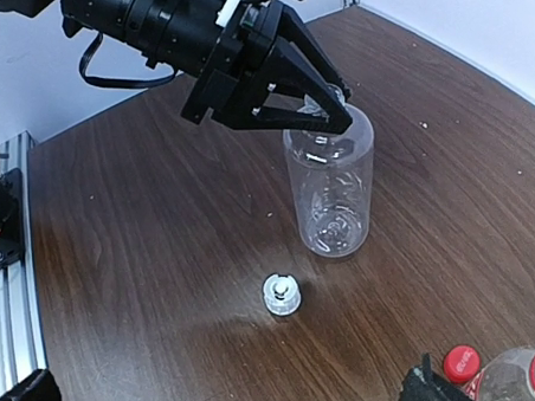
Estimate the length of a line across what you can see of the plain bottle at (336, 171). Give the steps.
Physical size ≈ 6.8 cm
Edges: (288, 171), (372, 171)
Size in pixels = 372 - 288 = 84 px
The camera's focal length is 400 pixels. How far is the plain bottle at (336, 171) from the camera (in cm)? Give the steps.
Distance from the camera = focal length * physical size / size in pixels = 400 * 6.8 / 84 = 32.4 cm
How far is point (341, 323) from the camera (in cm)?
33.3
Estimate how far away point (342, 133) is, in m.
0.27
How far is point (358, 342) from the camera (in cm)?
31.6
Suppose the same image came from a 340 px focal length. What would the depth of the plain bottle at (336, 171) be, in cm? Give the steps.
Distance from the camera = focal length * physical size / size in pixels = 340 * 6.8 / 84 = 27.5 cm
